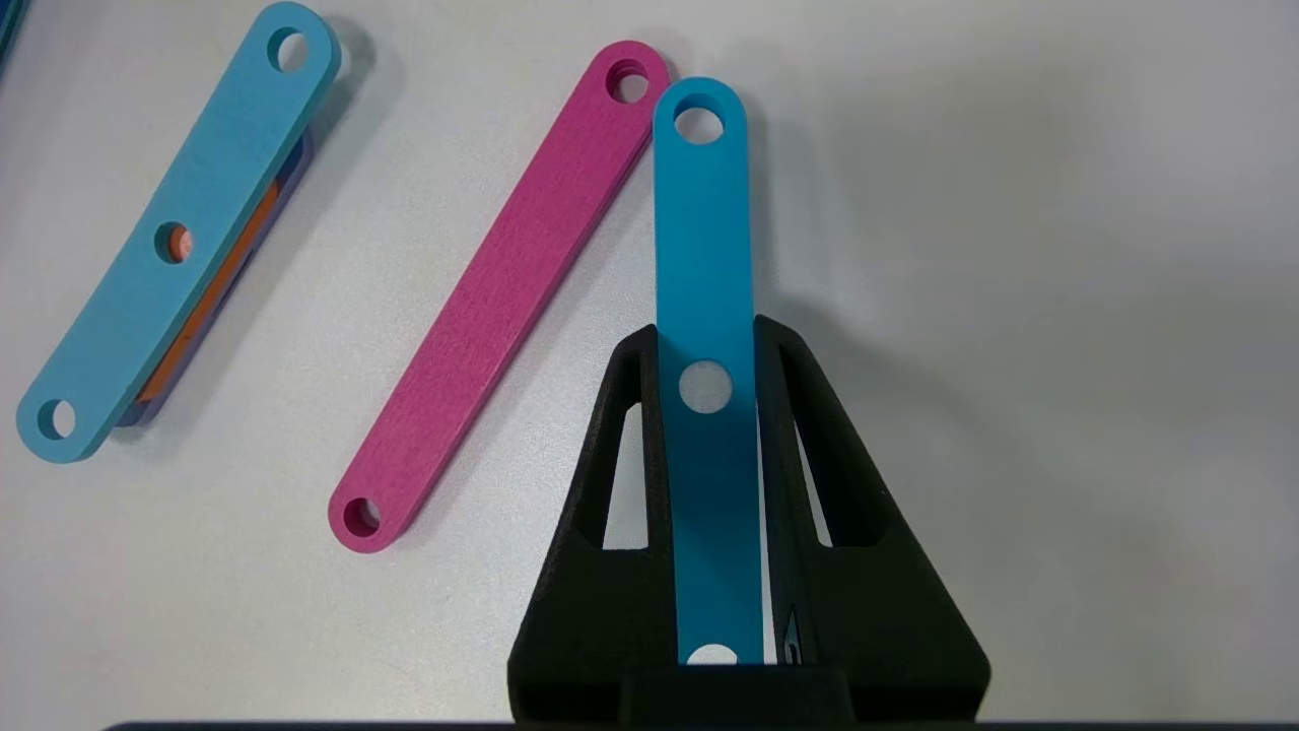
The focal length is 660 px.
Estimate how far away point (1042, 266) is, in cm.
13.5
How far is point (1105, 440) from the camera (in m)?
0.135
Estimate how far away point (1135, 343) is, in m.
0.134
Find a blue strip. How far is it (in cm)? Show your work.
Location: (701, 254)
Edges: (695, 78), (721, 643)
Size in pixels = √((721 − 695)² + (643 − 78)²) = 566 px
Actual size ≈ 10.7 cm
Depth = focal length × actual size / size in pixels = 660 × 10.7 / 566 = 12.5 cm
